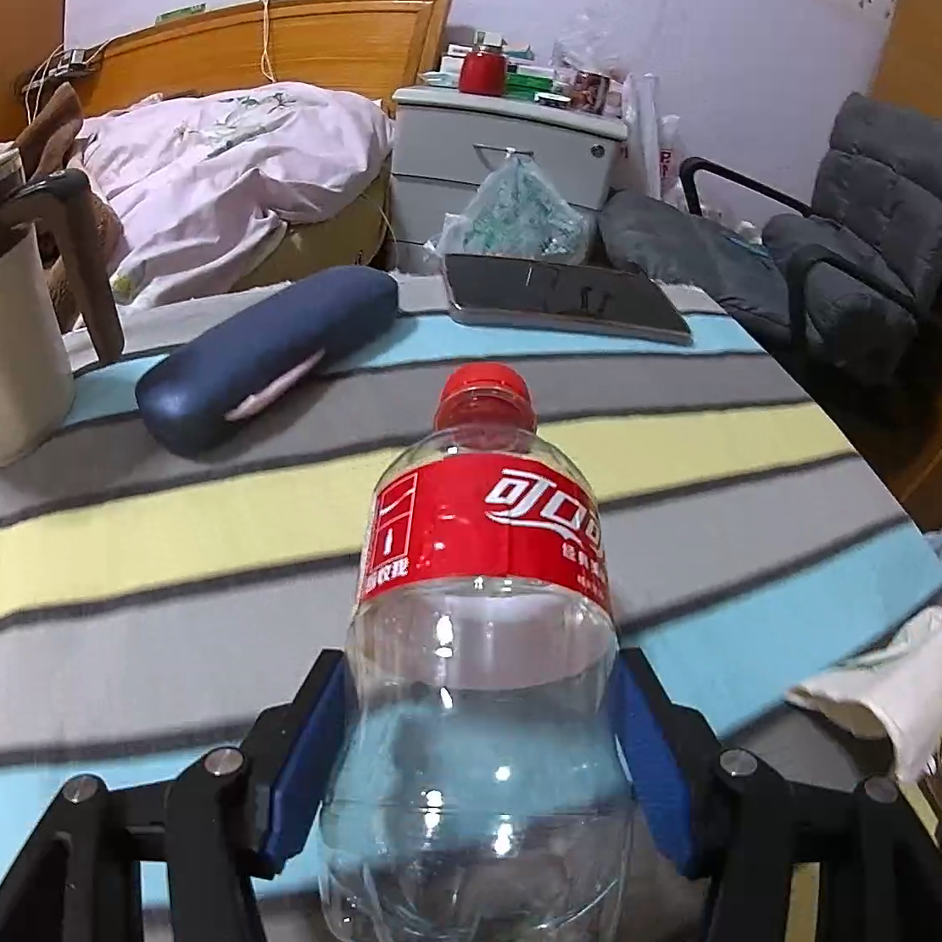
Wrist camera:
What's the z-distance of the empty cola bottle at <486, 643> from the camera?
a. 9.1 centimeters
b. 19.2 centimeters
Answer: a. 9.1 centimeters
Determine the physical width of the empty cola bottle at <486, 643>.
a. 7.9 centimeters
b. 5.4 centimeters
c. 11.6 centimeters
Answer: b. 5.4 centimeters
